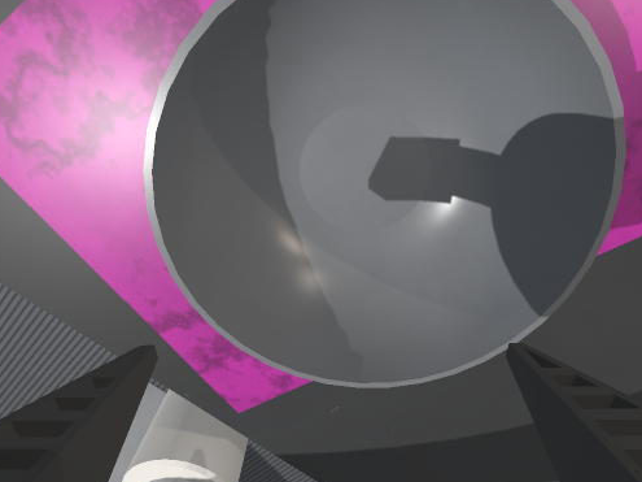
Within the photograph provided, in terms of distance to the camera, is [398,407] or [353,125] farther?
[398,407]

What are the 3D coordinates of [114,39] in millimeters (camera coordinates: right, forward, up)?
(-96, 173, 94)

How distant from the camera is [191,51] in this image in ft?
0.373

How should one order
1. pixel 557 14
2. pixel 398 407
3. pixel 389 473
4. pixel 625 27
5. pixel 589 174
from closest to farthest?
pixel 557 14, pixel 589 174, pixel 625 27, pixel 398 407, pixel 389 473

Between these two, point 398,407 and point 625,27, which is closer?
point 625,27

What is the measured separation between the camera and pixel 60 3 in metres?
0.167

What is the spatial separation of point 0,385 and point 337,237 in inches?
61.29

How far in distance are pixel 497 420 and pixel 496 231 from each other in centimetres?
17.2

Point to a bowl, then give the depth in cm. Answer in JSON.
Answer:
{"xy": [383, 176], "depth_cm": 19.2}

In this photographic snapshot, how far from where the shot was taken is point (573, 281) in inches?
5.58

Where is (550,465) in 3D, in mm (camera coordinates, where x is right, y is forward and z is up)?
(182, 291, -178)

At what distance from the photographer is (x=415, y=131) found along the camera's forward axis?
0.595ft

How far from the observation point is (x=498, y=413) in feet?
0.882

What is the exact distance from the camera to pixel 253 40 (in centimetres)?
13.6

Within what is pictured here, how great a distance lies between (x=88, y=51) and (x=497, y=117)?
7.50 inches

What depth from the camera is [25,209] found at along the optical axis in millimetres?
213

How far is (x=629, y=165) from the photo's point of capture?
0.617ft

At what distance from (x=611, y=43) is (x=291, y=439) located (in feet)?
1.032
